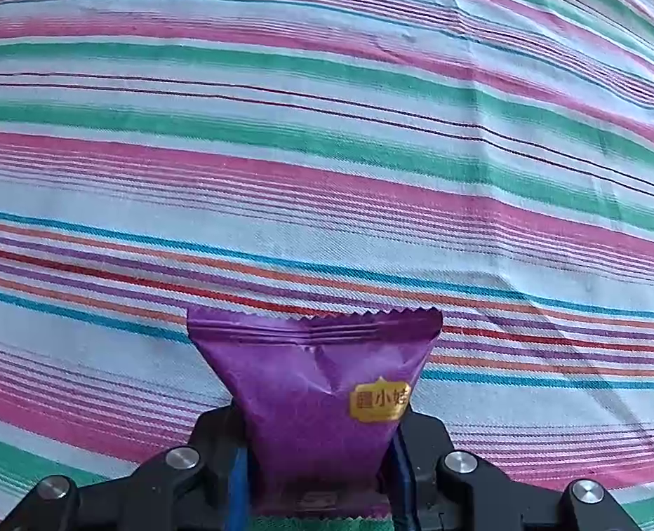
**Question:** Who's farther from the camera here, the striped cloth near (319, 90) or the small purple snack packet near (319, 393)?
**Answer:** The striped cloth

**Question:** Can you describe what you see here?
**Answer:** A shiny purple packet with a small gold label sits between two black gripper fingers, above a cloth with multicoloured stripes.

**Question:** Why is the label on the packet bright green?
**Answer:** It isn't green; it's gold-yellow.

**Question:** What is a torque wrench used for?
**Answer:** It is used to tighten a bolt or nut to a specific torque.

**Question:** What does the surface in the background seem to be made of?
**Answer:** It seems to be made of woven fabric.

